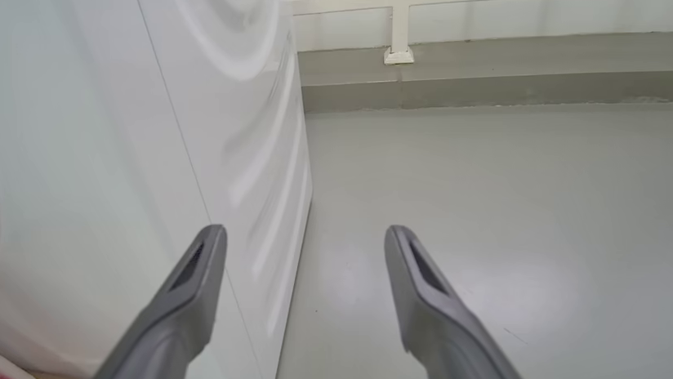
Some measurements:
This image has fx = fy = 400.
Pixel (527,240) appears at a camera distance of 64.0 cm.
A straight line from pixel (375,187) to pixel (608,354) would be 42.1 cm long.
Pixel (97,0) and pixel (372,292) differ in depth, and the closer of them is pixel (97,0).
